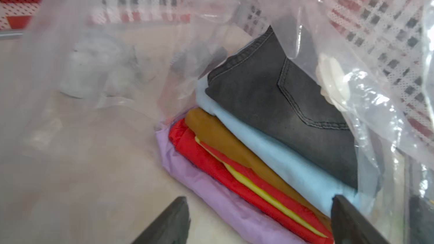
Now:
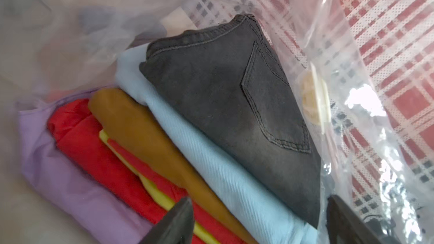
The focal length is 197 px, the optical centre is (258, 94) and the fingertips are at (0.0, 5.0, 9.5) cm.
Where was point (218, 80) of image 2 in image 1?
[258, 86]
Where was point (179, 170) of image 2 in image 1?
[244, 156]
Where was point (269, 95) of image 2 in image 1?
[308, 86]
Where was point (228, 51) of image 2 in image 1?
[262, 60]
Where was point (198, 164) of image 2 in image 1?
[255, 150]
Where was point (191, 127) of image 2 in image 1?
[245, 124]
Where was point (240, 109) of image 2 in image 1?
[278, 104]
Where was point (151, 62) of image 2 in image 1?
[210, 87]
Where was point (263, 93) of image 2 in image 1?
[303, 85]
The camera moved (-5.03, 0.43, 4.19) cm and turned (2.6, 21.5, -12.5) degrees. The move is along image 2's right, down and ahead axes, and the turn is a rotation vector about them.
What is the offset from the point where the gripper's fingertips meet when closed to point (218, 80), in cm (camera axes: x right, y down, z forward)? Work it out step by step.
In image 1: (258, 86)
Lens distortion: small
With the camera's turn undone = (258, 86) rotated by (-2.6, -21.5, 12.5) degrees = (182, 86)
Shift in x = 182 - 218 = -36 px
Pixels from centre = 182 - 258 = -76 px
Depth = (focal length × move right - pixels from centre × move ahead) / shift = (197 × (-5.03) - (-76) × 4.19) / (-36) = (-990.91 - (-318.44)) / (-36) = -672.47 / (-36) = 18.7 cm
Right of the camera = (x - centre x) × depth / focal length = (218 - 258) × 18.7 / 197 = -3.8 cm
Down from the camera = (y - centre y) × depth / focal length = (80 - 94) × 18.7 / 197 = -1.3 cm
Offset = (right, down, depth) - fingertips = (-3.8, -1.3, 18.7) - (0.0, 5.0, 9.5) = (-3.8, -6.3, 9.2) cm
Would the fingertips close on that exact spot? no
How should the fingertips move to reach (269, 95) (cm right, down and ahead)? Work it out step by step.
In image 1: (308, 86)
Lens distortion: small
With the camera's turn undone = (308, 86) rotated by (-2.6, -21.5, 12.5) degrees = (233, 98)
Shift in x = 233 - 269 = -36 px
Pixels from centre = 233 - 258 = -25 px
Depth = (focal length × move right - pixels from centre × move ahead) / shift = (197 × (-5.03) - (-25) × 4.19) / (-36) = (-990.91 - (-104.75)) / (-36) = -886.16 / (-36) = 24.6 cm
Right of the camera = (x - centre x) × depth / focal length = (269 - 258) × 24.6 / 197 = 1.4 cm
Down from the camera = (y - centre y) × depth / focal length = (95 - 94) × 24.6 / 197 = 0.1 cm
Offset = (right, down, depth) - fingertips = (1.4, 0.1, 24.6) - (0.0, 5.0, 9.5) = (1.4, -4.9, 15.1) cm
Would the fingertips close on that exact spot? no
